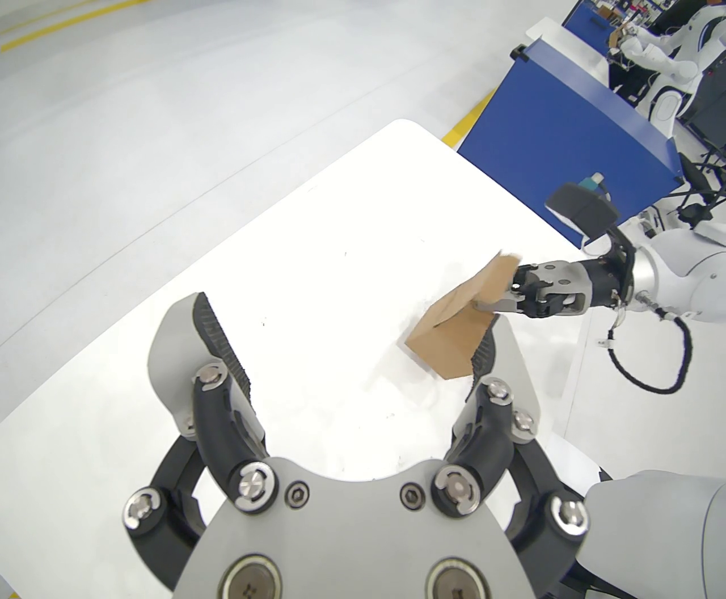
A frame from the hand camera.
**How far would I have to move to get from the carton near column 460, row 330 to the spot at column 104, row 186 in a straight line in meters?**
1.558

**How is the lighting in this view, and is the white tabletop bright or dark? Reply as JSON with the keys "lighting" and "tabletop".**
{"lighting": "bright", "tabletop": "bright"}

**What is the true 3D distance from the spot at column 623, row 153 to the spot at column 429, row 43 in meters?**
2.560

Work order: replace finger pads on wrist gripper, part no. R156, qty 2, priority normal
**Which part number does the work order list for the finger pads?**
R156

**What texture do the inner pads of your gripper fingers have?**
The dark inner pads have a ridged texture.

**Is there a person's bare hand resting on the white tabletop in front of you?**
No, there isn't.

